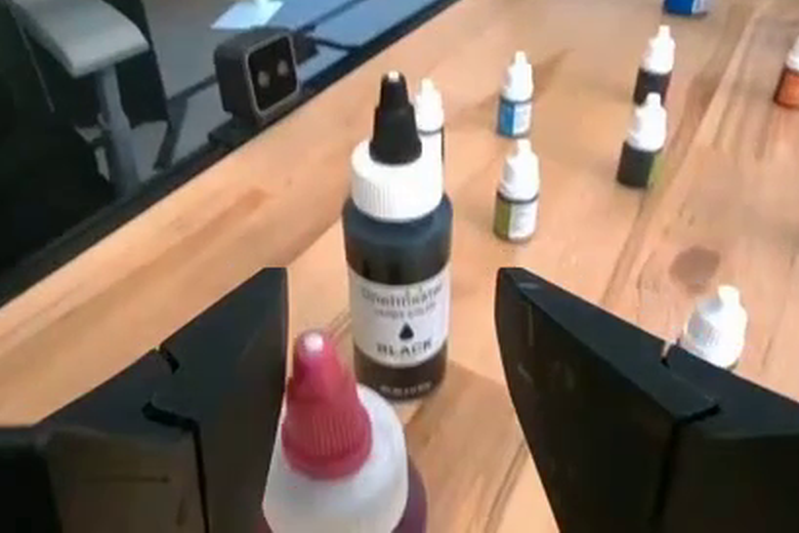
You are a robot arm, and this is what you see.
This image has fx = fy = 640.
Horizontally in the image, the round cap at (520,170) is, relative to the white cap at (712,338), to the left.
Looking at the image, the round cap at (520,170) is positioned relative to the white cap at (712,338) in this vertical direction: up.
